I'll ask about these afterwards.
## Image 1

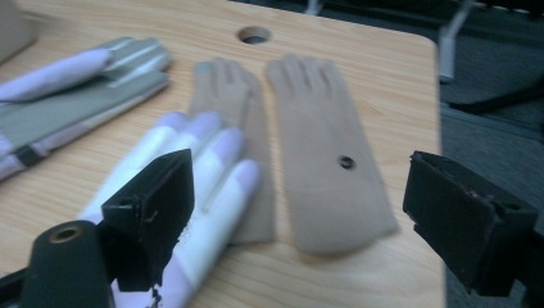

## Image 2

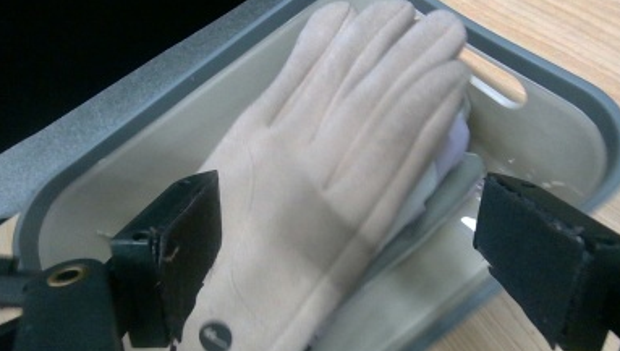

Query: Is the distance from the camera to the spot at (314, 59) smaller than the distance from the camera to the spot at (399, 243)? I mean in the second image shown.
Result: yes
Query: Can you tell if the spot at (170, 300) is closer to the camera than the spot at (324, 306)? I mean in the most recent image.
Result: yes
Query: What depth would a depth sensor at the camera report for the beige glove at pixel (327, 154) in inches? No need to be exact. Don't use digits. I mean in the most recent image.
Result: five inches
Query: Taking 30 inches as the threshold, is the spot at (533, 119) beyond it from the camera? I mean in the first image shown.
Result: yes
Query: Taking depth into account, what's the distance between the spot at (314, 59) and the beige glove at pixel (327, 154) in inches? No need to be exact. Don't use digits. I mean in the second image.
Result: two inches
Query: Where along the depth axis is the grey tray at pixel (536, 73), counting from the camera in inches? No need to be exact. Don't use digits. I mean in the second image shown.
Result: six inches
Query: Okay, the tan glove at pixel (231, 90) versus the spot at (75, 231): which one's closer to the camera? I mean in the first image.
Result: the spot at (75, 231)
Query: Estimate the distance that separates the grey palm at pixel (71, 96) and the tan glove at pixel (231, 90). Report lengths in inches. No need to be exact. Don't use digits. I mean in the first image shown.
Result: six inches
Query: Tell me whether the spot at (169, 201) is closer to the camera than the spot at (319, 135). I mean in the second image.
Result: yes
